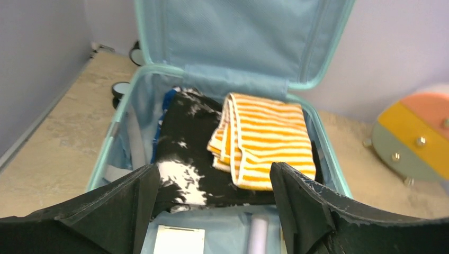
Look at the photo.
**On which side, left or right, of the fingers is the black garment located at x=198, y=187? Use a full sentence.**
The lateral correction needed for the black garment located at x=198, y=187 is to the left.

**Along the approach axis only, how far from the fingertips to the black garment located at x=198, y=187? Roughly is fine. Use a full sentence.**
In the gripper's forward direction, the gap from the tips to the black garment located at x=198, y=187 measures 4in.

